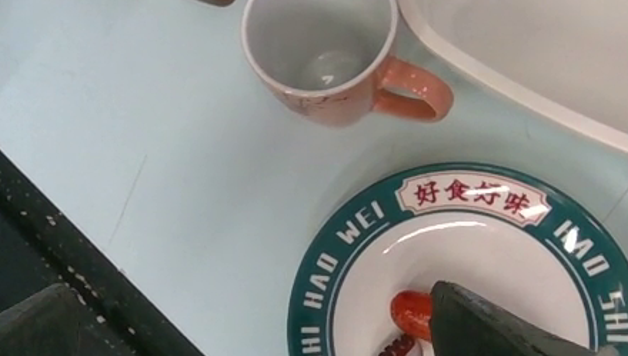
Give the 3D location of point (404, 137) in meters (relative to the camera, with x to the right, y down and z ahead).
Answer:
(0.058, -0.025, 0.410)

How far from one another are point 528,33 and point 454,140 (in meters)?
0.083

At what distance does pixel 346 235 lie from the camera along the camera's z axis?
38.5 centimetres

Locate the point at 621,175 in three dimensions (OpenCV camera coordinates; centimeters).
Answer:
(18.3, -0.1, 38.6)

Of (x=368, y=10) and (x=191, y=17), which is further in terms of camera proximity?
(x=191, y=17)

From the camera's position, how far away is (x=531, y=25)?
41.3cm

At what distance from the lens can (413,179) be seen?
0.382m

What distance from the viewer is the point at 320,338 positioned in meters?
0.376

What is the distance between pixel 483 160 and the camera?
40.0cm

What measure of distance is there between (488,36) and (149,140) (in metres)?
0.240

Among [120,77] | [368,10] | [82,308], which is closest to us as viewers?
[368,10]

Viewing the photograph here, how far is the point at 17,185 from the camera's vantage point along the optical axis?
17.81 inches

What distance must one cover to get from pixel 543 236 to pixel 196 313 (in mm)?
223

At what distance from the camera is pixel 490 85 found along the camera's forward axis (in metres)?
0.329

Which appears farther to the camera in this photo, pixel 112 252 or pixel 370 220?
pixel 112 252

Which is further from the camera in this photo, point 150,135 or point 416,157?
point 150,135

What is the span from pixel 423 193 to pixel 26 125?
30.0 cm

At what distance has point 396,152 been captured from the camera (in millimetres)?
409

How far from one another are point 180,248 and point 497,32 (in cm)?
25.2

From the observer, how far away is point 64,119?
0.451m

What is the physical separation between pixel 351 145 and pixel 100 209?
18.5cm

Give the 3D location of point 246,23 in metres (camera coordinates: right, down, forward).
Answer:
(-0.037, -0.081, 0.331)

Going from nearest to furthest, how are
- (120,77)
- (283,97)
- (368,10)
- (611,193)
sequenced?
1. (283,97)
2. (368,10)
3. (611,193)
4. (120,77)
